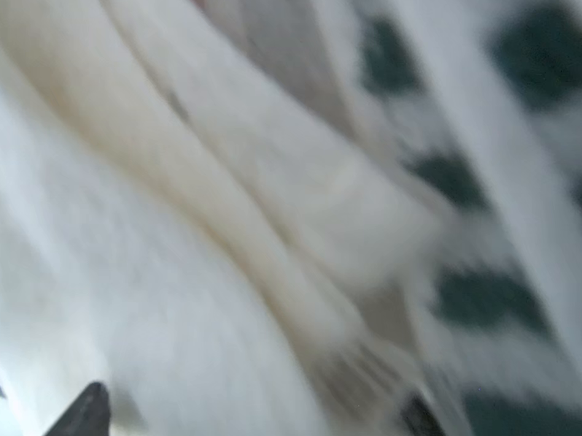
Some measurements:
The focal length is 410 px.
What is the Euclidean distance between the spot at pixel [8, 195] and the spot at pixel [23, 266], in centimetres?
1.6 cm
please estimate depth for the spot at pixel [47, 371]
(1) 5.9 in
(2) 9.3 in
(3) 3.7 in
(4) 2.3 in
3
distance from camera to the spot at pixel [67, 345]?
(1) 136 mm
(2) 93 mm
2
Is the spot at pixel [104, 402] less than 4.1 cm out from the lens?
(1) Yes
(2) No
2
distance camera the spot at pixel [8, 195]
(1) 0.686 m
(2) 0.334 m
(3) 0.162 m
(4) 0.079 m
4
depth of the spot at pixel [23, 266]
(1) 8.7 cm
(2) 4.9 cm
1
